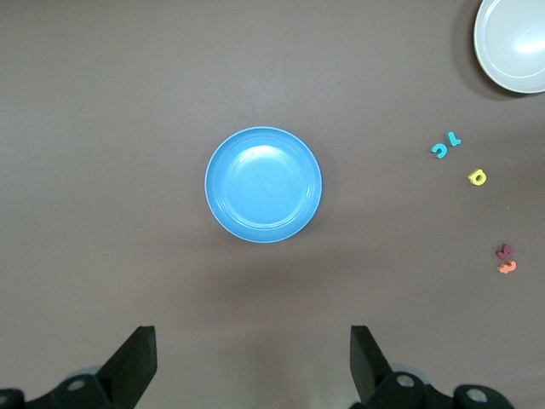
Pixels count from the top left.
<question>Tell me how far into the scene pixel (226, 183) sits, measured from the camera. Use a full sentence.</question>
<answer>Pixel (226, 183) appears at a camera distance of 57.1cm.</answer>
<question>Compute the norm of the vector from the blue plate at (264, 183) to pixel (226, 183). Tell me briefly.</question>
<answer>Straight-line distance, the blue plate at (264, 183) to pixel (226, 183): 6.5cm.</answer>
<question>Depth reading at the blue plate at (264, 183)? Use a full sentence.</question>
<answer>Relative to the camera, the blue plate at (264, 183) sits at a depth of 57.4cm.</answer>
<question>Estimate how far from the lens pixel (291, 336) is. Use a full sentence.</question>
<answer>Pixel (291, 336) lies at roughly 63.4cm from the camera.</answer>
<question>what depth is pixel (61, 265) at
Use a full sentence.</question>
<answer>In this image, the depth of pixel (61, 265) is roughly 60.4cm.</answer>
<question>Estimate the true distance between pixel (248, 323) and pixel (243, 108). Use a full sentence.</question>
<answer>distance from pixel (248, 323) to pixel (243, 108) is roughly 39.4cm</answer>
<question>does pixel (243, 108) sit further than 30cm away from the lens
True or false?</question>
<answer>true</answer>
